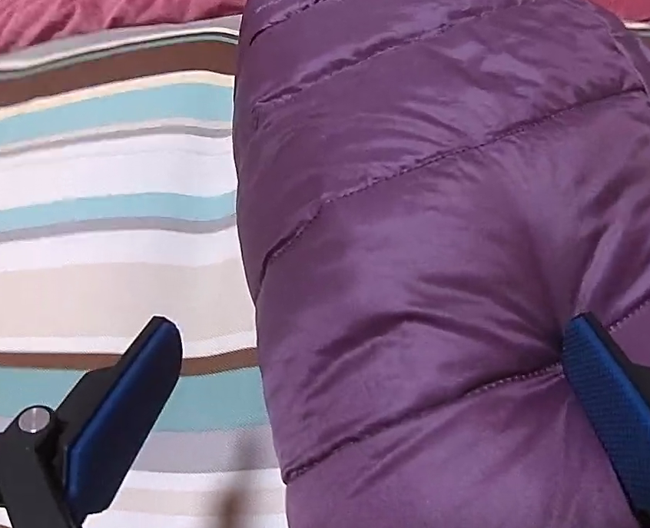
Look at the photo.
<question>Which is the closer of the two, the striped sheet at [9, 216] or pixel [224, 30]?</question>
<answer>The striped sheet at [9, 216]</answer>
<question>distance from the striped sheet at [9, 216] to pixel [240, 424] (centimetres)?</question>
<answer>Approx. 18.9 centimetres</answer>
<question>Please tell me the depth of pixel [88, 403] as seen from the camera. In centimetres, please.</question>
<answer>Approx. 8.0 centimetres</answer>
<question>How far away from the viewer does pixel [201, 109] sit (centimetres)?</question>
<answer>Approx. 28.4 centimetres</answer>
